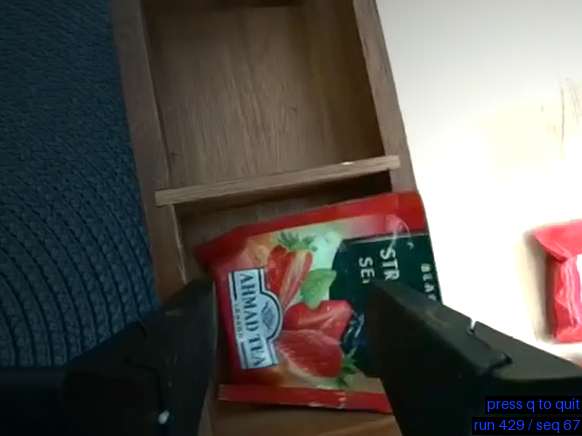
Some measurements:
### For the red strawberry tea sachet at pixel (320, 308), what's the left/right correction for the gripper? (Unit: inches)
right by 0.5 inches

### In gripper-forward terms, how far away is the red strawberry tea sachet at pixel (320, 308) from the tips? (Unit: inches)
0.9 inches

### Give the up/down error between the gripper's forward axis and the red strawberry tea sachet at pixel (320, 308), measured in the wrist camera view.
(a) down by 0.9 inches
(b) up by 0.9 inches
(a)

